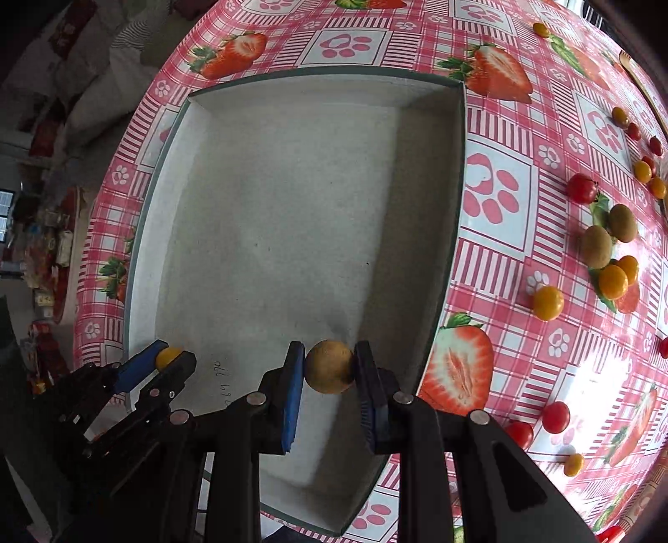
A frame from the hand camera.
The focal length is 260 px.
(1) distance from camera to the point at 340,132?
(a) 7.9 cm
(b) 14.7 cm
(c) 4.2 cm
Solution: b
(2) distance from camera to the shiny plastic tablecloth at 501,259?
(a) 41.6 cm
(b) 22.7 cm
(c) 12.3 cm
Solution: c
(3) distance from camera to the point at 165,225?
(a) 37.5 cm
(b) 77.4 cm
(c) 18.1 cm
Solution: c
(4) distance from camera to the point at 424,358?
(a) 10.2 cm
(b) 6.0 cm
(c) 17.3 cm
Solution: a
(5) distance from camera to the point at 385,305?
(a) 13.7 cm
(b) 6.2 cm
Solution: a
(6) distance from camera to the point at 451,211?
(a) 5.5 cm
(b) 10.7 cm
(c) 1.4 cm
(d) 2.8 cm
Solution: b
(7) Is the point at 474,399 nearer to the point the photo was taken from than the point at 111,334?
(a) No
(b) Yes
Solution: b
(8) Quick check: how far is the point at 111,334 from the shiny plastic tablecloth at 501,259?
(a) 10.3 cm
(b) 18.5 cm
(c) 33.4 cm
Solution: c
